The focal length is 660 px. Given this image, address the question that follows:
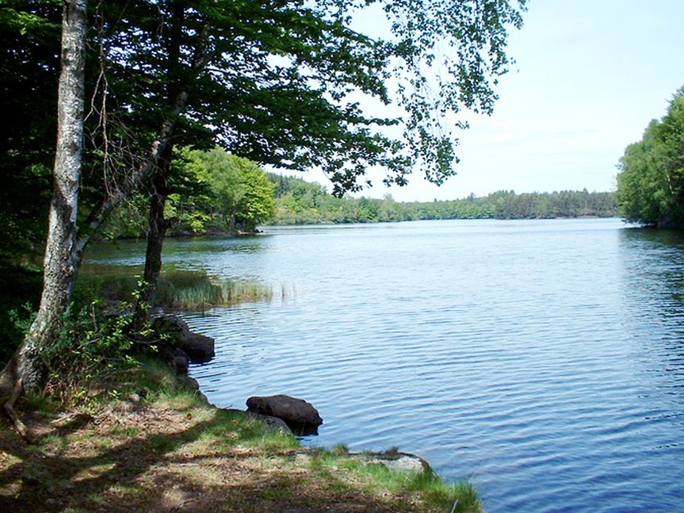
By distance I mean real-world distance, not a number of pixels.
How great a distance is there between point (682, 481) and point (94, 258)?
5111cm

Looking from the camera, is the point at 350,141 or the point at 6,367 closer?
the point at 6,367

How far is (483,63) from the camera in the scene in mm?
15524

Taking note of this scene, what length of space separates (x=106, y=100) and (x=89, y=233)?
3.29 metres

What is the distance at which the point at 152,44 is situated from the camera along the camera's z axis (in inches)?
523

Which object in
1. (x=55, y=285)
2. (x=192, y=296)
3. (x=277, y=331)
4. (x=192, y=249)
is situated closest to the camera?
(x=55, y=285)

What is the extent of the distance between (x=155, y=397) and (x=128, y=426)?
1.49 m

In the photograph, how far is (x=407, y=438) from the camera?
12.1m

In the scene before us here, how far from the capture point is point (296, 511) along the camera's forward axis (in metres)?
6.57

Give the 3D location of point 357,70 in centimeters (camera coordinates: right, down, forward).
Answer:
(37, -431, 1525)

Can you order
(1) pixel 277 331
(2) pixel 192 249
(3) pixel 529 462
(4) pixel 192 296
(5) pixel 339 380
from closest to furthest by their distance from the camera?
(3) pixel 529 462, (5) pixel 339 380, (1) pixel 277 331, (4) pixel 192 296, (2) pixel 192 249

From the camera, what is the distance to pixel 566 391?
49.3 ft

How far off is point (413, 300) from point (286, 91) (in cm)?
1789

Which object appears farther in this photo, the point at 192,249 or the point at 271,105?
the point at 192,249

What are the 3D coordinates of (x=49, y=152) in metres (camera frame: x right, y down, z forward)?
(-5.58, -1.98, 12.45)

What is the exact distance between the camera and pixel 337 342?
69.1ft

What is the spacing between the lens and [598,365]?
17.4m

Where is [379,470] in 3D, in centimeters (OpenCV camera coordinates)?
(46, 264, 807)

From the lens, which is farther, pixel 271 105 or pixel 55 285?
pixel 271 105

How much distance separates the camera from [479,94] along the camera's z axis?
15617mm

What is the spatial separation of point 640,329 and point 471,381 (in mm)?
9001

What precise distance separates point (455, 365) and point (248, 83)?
9.24m

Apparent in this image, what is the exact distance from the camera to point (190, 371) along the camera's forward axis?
17.8 metres
